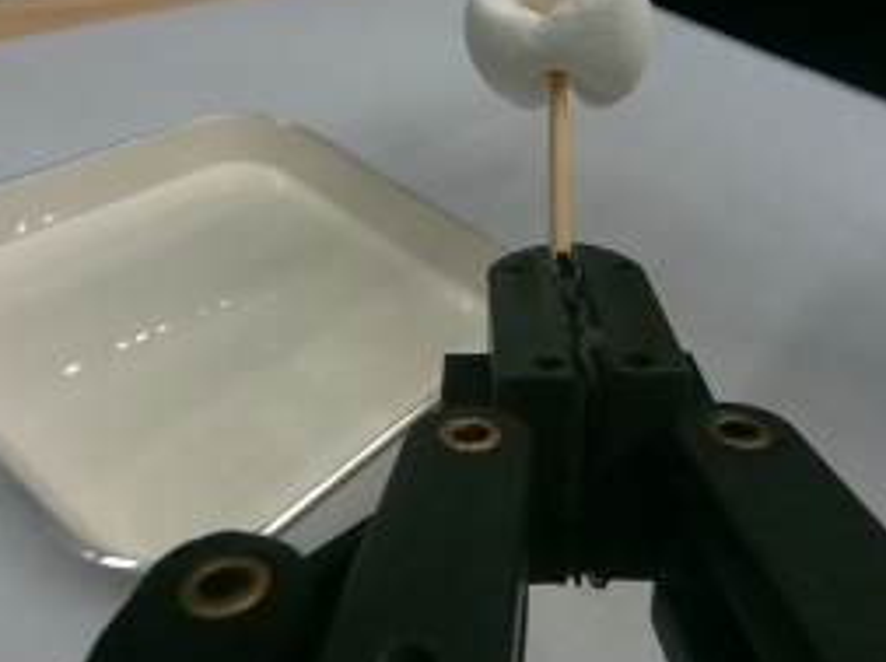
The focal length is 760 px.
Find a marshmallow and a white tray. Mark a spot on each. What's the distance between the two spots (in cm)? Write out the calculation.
Marshmallow: pixel (555, 19), depth ≈ 13.6 cm
White tray: pixel (180, 309), depth ≈ 23.1 cm
Offset across the image ≈ 11.9 cm
Depth offset = 23.1 - 13.6 = 9.5 cm
Distance = sqrt(offset across the image^2 + depth offset^2) = sqrt(11.9^2 + 9.5^2) = 15.2 cm
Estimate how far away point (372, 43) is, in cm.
40.1
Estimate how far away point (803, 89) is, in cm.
46.2
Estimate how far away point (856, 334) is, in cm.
28.5
